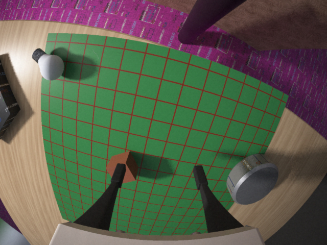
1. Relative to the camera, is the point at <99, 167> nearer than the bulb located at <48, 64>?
no
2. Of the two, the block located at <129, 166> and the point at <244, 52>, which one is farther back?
the point at <244, 52>
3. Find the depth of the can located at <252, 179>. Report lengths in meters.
0.178 m
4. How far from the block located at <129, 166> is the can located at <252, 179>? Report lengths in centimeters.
16.6 cm
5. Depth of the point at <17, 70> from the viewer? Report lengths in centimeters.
15.2 cm
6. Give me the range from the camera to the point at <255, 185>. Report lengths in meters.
0.183 m
